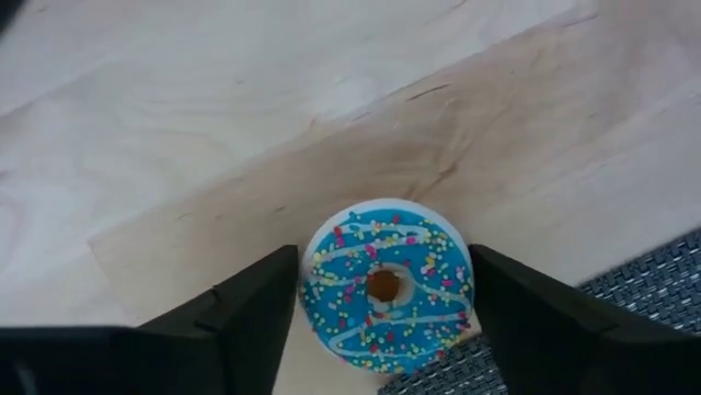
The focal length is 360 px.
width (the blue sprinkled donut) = 4 cm
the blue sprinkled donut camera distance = 9 cm
